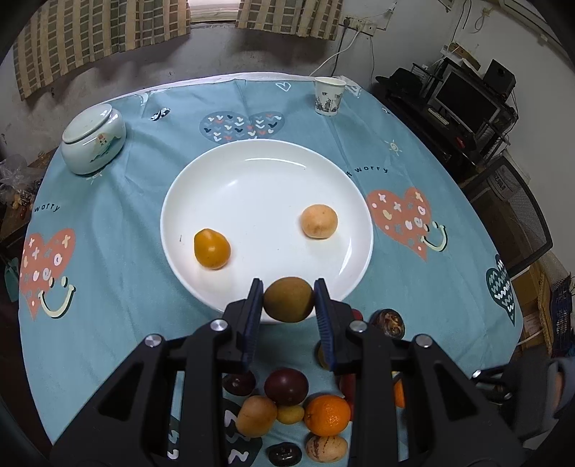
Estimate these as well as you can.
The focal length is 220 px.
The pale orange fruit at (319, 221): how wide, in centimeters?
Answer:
4.6 cm.
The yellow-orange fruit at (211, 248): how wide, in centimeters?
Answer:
3.8 cm.
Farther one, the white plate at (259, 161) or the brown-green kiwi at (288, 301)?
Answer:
The white plate.
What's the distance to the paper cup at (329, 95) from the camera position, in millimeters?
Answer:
410 mm.
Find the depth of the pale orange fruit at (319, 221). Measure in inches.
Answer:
10.0 in.
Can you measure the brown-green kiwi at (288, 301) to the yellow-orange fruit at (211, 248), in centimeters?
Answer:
12.3 cm.
